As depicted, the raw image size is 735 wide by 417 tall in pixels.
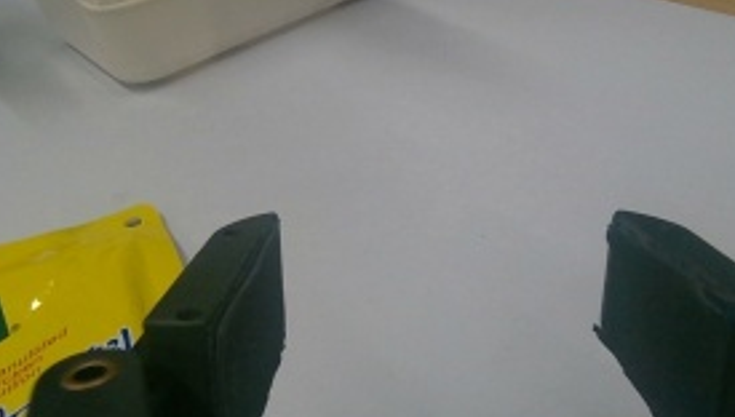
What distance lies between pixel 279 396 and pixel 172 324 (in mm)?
123

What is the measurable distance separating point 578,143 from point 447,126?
6.3 cm

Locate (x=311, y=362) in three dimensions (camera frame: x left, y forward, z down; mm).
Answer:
(18, 190, 50)

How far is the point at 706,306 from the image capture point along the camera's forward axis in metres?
0.071

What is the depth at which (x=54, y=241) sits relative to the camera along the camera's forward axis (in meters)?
0.223

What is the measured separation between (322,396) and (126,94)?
23.9cm

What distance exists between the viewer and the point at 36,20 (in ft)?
1.445

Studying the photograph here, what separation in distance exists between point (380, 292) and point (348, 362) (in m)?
0.030

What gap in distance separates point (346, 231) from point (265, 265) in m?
0.147

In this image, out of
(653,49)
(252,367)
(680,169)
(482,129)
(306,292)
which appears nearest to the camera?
(252,367)

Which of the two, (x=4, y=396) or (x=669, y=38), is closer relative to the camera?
(x=4, y=396)

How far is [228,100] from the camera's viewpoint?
325mm

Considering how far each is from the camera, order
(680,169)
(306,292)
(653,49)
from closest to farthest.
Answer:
(306,292)
(680,169)
(653,49)

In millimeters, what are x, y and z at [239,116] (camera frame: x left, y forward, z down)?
(67, 311, -49)

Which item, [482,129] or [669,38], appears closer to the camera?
[482,129]

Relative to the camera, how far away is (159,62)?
1.112ft

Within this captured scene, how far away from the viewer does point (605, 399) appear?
0.169 m

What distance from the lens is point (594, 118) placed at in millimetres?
278

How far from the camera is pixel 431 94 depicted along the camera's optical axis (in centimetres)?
30.9

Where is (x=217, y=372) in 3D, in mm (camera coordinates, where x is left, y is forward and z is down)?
(17, 68, 19)

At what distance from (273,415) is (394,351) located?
0.139 feet

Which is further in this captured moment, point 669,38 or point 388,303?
point 669,38

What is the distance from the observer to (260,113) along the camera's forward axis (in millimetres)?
311
